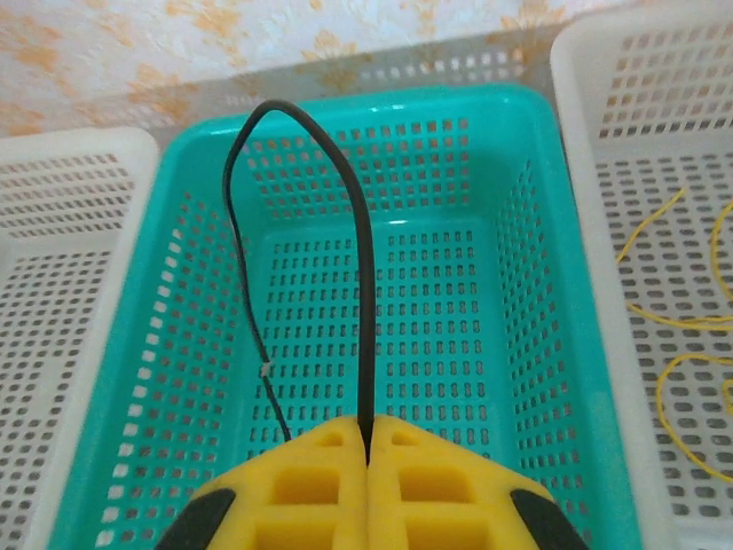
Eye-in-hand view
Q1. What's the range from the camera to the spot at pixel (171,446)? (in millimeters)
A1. 273 millimeters

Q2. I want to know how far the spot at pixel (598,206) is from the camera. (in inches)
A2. 9.3 inches

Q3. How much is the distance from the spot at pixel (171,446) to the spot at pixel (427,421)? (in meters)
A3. 0.164 meters

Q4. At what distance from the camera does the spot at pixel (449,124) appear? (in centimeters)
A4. 30.1 centimeters

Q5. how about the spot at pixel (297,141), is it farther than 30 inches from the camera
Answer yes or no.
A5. No

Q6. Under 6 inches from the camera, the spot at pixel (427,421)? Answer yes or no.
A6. No

